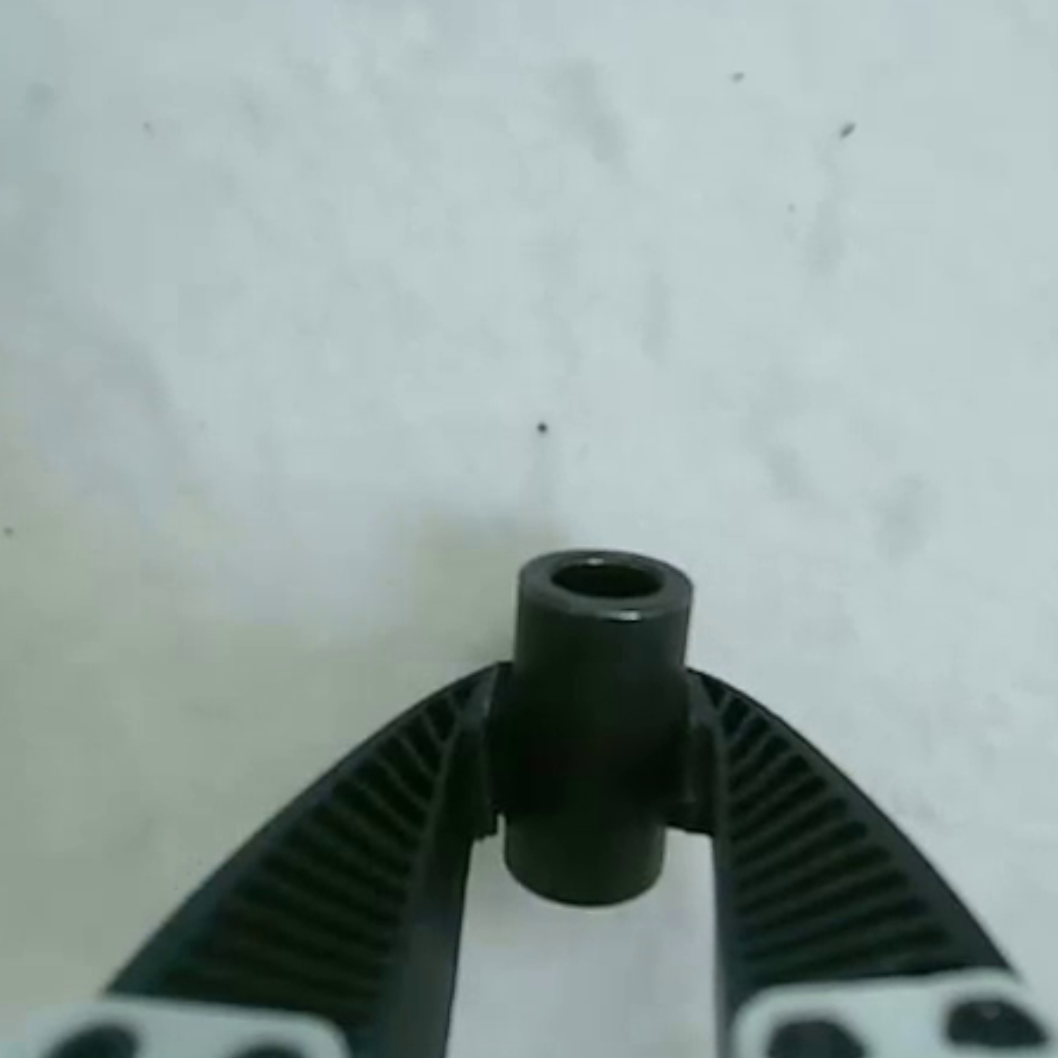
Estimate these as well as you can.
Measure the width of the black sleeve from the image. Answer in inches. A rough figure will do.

1 inch.

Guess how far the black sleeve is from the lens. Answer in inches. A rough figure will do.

4 inches.

